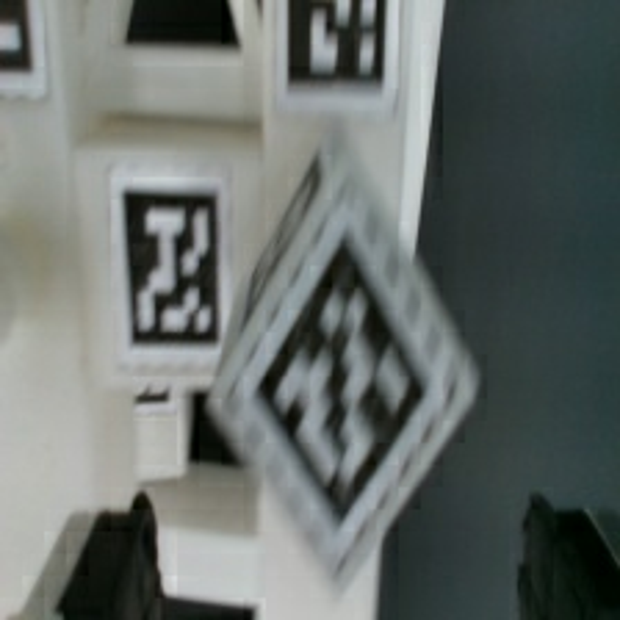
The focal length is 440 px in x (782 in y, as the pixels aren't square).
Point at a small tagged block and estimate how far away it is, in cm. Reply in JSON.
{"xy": [170, 228], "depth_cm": 9.8}
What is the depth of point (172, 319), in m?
0.101
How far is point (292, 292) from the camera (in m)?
0.066
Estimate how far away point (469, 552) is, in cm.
23.6
